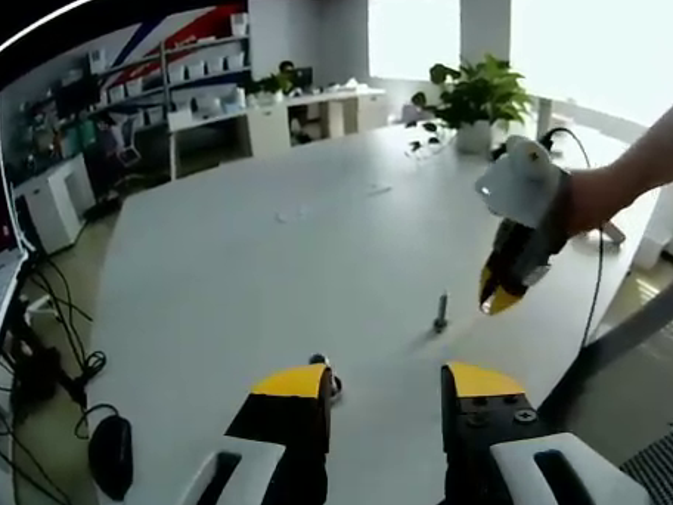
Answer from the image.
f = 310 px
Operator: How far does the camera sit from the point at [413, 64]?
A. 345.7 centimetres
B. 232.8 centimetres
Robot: A
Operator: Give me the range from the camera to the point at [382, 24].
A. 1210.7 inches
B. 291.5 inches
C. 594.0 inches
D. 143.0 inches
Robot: D
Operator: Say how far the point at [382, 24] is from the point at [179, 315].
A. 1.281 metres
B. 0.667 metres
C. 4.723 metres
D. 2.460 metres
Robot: C
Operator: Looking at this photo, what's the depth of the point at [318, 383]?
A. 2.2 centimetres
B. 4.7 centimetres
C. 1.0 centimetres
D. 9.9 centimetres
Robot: D
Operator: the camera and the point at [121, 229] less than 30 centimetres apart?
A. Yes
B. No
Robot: B
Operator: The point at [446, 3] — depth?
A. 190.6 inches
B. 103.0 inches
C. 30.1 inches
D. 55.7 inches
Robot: B
